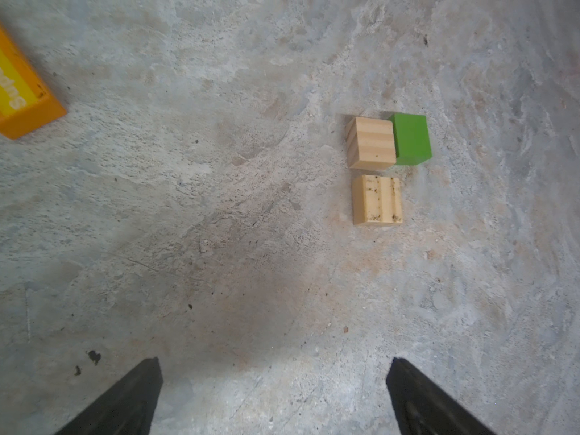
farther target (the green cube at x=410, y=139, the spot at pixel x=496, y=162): the spot at pixel x=496, y=162
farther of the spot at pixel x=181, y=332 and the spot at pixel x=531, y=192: the spot at pixel x=531, y=192
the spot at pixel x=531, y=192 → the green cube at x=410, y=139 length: 15.1cm
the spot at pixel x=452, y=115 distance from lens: 22.7cm
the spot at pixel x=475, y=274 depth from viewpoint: 20.4cm
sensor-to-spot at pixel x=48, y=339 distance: 10.8cm
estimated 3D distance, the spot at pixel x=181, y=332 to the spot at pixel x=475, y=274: 22.3cm
